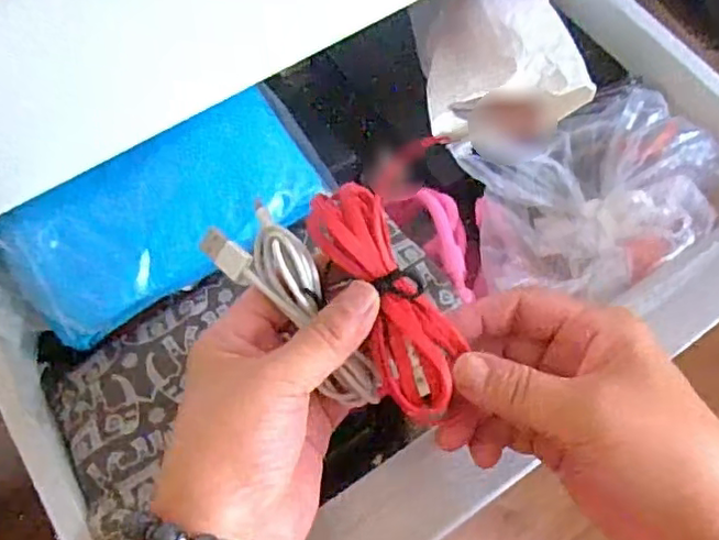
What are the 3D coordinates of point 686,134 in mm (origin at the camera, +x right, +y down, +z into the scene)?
(224, -92, 460)

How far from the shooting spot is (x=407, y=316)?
0.276 m

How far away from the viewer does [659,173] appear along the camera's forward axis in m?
0.453

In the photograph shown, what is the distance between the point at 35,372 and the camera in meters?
0.406

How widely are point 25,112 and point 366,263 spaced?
286 mm

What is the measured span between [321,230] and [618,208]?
241 mm

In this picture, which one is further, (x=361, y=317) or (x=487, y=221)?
(x=487, y=221)

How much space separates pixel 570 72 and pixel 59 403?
0.394 metres

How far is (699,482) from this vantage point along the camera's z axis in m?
0.234

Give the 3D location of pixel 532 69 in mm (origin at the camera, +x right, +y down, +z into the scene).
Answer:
(119, -137, 464)

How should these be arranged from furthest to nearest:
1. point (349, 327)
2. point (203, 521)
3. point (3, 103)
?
point (3, 103) → point (349, 327) → point (203, 521)

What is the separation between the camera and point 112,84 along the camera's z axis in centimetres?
47.2

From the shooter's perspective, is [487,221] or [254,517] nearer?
[254,517]

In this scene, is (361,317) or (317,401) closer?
(361,317)

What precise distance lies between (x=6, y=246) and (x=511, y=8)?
37.6 cm

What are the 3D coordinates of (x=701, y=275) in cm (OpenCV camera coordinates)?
(20.1, 0.3, 39.4)

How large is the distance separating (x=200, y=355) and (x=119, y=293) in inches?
6.63

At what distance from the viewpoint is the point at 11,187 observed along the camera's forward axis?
448mm

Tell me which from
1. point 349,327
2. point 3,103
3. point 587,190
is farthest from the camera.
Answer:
point 587,190

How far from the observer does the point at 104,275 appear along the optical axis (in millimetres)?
418

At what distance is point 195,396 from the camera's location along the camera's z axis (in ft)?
0.849

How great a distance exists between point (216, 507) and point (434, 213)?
0.283 meters

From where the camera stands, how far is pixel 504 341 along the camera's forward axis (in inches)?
11.88
